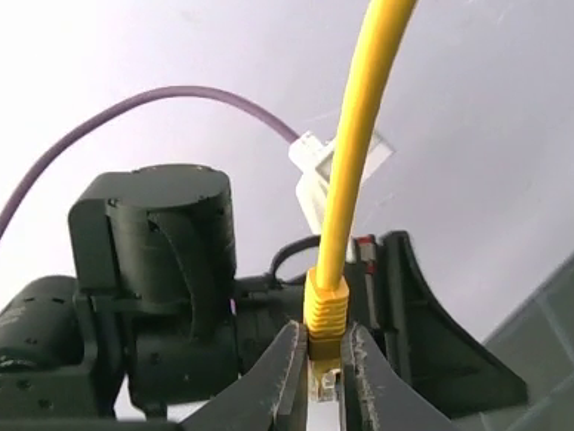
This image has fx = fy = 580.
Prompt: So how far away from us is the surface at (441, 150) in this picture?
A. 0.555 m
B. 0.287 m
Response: A.

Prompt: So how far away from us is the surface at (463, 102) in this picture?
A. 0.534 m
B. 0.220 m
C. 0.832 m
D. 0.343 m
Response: A.

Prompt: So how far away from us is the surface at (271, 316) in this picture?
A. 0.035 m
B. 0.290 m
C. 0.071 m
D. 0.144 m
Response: B.

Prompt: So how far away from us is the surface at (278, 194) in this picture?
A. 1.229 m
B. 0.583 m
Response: B.

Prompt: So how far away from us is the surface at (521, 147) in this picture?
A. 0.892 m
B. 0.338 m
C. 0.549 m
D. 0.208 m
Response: C.

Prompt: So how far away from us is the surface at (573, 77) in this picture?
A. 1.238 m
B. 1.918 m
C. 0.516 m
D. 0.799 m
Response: C.

